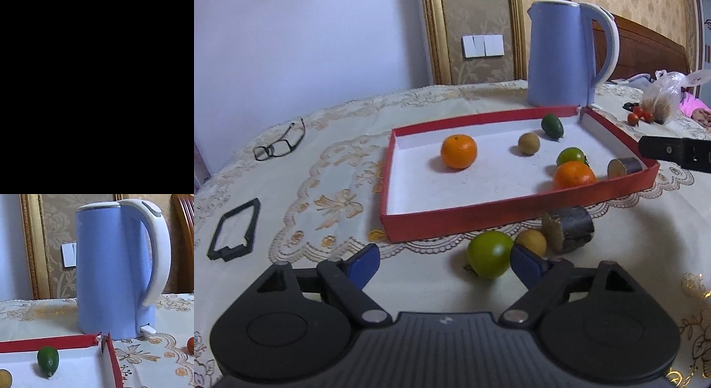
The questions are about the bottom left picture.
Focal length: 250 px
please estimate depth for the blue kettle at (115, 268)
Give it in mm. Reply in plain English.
The camera is 409 mm from the blue kettle at (115, 268).
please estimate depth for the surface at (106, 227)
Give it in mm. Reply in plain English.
The camera is 401 mm from the surface at (106, 227).
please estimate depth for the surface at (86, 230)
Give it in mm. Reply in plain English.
The camera is 418 mm from the surface at (86, 230).
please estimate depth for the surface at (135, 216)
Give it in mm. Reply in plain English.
The camera is 381 mm from the surface at (135, 216).
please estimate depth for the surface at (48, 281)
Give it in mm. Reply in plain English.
The camera is 958 mm from the surface at (48, 281).
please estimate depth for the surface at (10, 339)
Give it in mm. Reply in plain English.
The camera is 448 mm from the surface at (10, 339).
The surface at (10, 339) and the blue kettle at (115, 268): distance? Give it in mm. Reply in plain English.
234 mm
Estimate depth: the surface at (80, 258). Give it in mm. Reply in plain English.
The depth is 443 mm.
